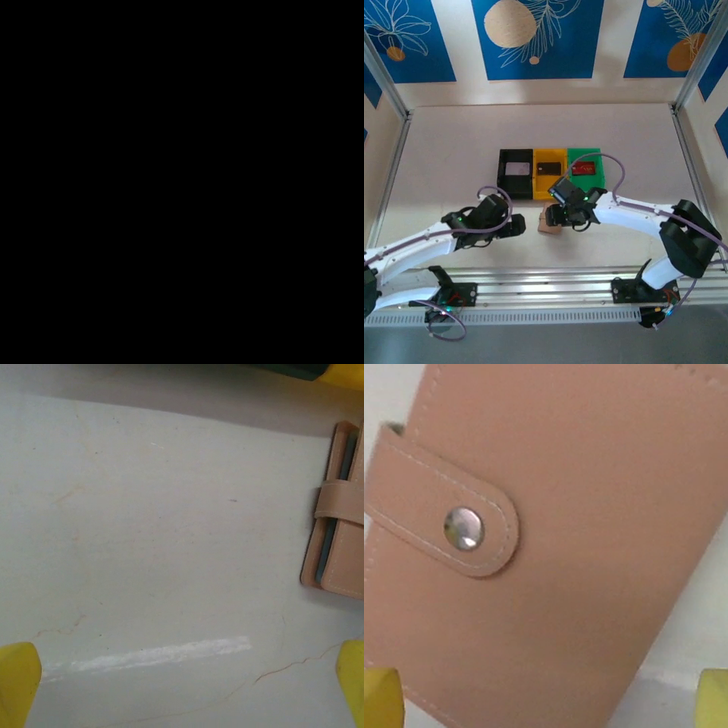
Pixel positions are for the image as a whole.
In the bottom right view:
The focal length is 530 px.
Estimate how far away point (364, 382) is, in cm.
14.3
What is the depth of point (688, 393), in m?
0.10
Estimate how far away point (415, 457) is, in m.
0.12
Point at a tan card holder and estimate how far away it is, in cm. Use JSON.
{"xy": [560, 546], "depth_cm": 11.5}
